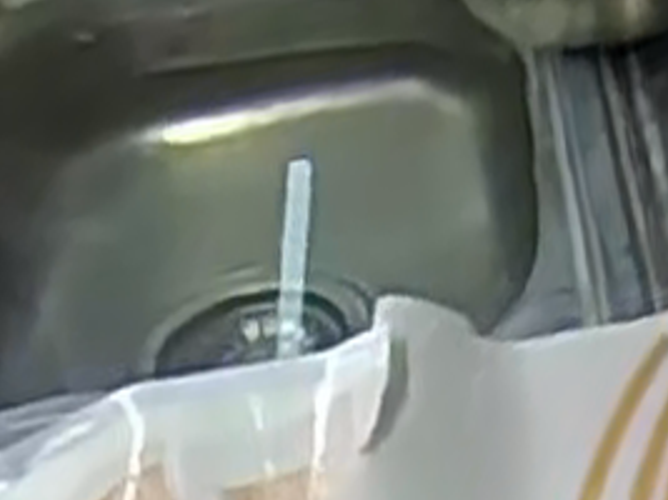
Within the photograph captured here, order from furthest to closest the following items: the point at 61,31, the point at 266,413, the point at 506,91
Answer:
the point at 61,31, the point at 506,91, the point at 266,413

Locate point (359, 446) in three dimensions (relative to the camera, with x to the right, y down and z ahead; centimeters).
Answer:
(0.7, 5.6, 57.6)

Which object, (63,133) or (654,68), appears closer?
(654,68)

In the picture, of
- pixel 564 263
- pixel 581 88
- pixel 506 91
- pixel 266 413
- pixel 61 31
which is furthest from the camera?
pixel 61 31

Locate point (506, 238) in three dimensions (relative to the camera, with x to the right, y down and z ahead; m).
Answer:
(0.076, -0.005, 0.890)

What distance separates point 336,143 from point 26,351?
0.17m

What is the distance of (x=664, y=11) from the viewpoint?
30.98 inches

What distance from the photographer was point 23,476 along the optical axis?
2.146 feet

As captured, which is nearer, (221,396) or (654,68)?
(221,396)

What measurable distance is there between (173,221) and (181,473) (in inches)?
15.26

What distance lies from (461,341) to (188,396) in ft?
0.28

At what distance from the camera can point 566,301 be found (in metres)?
0.67

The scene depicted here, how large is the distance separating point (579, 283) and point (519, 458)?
11.1cm

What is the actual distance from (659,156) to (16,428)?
0.783 feet

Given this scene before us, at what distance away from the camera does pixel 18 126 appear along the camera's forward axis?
1032 millimetres

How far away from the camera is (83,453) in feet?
2.11

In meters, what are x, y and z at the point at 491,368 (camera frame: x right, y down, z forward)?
(0.048, 0.036, 0.608)

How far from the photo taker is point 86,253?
3.182 ft

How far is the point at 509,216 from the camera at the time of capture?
890mm

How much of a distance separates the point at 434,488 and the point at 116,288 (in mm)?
433

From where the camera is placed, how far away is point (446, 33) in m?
1.08

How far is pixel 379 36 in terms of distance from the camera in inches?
42.63

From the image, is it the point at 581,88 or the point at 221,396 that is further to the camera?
the point at 581,88
